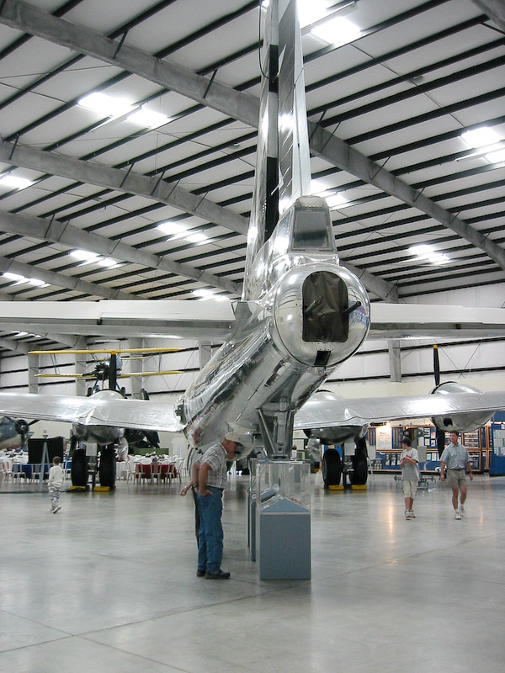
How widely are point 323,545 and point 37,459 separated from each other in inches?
554

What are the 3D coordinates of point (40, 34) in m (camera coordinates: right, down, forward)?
(-4.16, -5.94, 12.54)

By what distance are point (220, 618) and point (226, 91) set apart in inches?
528

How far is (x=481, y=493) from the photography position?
16.6m

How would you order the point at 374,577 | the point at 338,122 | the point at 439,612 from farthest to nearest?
the point at 338,122, the point at 374,577, the point at 439,612

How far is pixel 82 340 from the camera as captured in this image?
40.2 meters

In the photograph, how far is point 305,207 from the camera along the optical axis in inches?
220

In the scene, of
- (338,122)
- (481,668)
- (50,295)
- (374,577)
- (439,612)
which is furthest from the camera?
(50,295)

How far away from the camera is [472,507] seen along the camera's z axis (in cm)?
1292

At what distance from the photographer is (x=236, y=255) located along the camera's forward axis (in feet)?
92.2

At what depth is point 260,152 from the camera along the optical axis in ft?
24.7

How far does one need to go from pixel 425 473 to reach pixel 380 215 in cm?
1152

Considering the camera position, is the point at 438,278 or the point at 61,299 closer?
the point at 438,278

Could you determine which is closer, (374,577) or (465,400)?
(374,577)

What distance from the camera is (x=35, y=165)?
18.3 metres

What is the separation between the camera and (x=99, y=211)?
23516 mm

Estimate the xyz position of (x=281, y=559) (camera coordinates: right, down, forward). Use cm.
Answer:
(28, 217, 618)

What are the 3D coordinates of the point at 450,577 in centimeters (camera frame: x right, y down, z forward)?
(193, 235, 621)

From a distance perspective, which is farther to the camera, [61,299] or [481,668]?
[61,299]

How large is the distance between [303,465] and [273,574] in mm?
1078

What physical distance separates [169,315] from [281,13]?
399 cm

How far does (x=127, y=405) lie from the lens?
15.2 metres

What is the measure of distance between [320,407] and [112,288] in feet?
73.3
